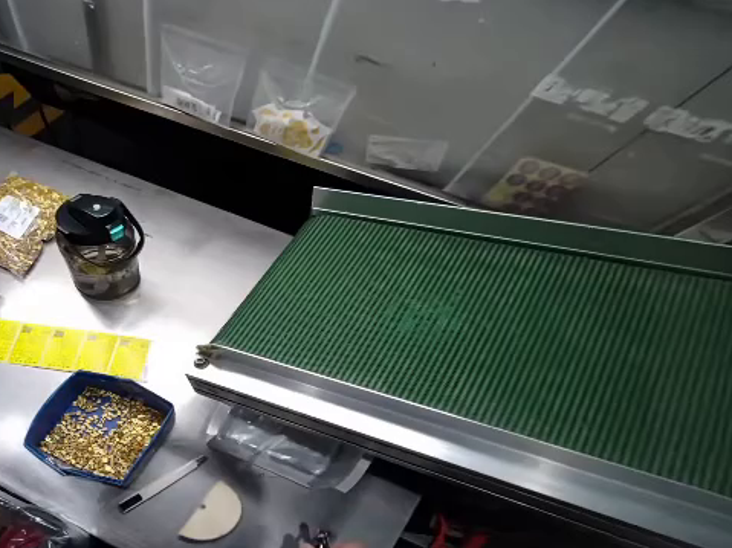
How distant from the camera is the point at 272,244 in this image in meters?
0.842

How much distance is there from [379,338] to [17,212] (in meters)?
0.625

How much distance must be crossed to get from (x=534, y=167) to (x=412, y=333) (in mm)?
284

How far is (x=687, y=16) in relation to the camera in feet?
1.786

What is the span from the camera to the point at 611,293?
646 mm

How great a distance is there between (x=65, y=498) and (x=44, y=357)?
0.272m

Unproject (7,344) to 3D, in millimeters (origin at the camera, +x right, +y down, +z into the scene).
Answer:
(-511, 117, 593)

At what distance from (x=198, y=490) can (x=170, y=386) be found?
19.8 cm

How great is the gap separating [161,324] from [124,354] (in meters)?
0.086

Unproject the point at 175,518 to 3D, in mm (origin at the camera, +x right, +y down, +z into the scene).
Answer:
(-216, 403, 518)

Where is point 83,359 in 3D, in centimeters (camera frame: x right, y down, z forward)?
(-40.9, 15.5, 64.4)

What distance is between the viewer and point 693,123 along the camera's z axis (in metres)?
0.612

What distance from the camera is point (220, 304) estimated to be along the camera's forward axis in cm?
76.9

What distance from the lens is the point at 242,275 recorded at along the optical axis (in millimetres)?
805

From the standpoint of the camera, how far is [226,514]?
53.8 cm

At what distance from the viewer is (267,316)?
0.569 m

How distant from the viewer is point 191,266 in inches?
30.84
